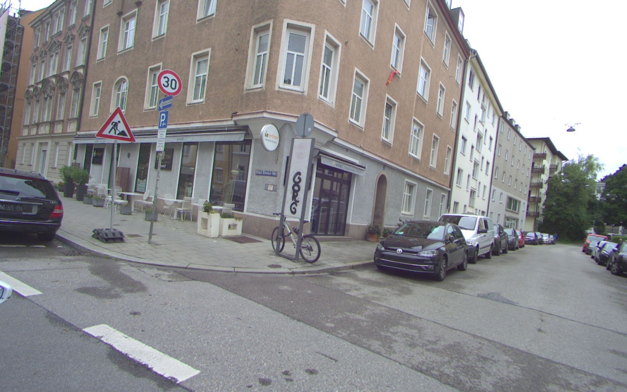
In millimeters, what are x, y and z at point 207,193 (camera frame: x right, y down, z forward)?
(-4163, -411, 12491)

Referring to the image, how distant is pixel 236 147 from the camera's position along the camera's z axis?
1270 cm

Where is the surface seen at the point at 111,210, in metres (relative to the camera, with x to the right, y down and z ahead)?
(-8.51, 0.23, 13.50)

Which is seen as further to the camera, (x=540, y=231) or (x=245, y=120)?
(x=540, y=231)

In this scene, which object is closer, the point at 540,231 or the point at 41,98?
the point at 41,98

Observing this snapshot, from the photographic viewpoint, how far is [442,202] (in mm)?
24923

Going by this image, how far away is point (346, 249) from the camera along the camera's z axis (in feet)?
35.4

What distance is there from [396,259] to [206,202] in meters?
7.37

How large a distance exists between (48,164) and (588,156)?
90.8 m

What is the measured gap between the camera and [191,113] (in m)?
13.5

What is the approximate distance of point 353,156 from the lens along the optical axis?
13544mm

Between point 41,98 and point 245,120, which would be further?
point 41,98

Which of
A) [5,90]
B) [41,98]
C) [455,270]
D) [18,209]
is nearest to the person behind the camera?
[18,209]

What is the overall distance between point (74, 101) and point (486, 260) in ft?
88.3

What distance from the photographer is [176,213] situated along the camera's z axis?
42.1 feet

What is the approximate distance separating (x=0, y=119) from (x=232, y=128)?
4034 centimetres

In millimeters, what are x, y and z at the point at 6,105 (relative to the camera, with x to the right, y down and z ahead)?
(-33019, -10245, 34437)

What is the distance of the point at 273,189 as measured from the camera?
34.1 ft

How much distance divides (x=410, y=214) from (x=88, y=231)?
1639 centimetres

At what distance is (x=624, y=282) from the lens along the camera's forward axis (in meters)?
12.4

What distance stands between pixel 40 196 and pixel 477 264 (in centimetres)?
1312

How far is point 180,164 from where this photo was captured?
1376 cm

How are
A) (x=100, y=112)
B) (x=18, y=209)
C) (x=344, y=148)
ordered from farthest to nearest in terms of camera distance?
(x=100, y=112) → (x=344, y=148) → (x=18, y=209)
